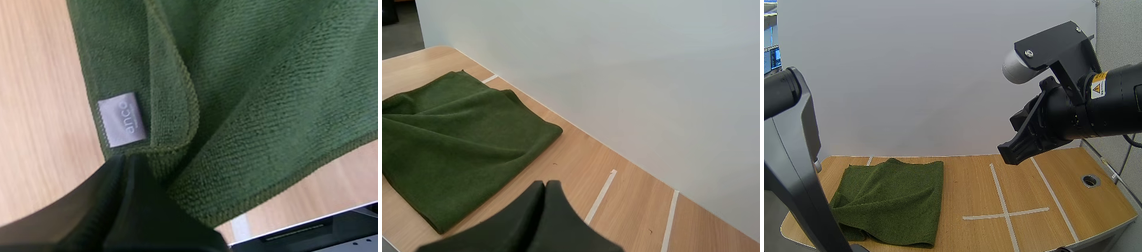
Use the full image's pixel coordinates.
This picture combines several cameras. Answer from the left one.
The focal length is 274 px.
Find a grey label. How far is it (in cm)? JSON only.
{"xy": [122, 119], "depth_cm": 18.0}
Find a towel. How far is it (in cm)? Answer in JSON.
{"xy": [245, 36], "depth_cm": 19.1}
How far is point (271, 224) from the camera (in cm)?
18.9
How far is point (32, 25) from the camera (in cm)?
18.5
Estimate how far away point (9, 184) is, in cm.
18.4
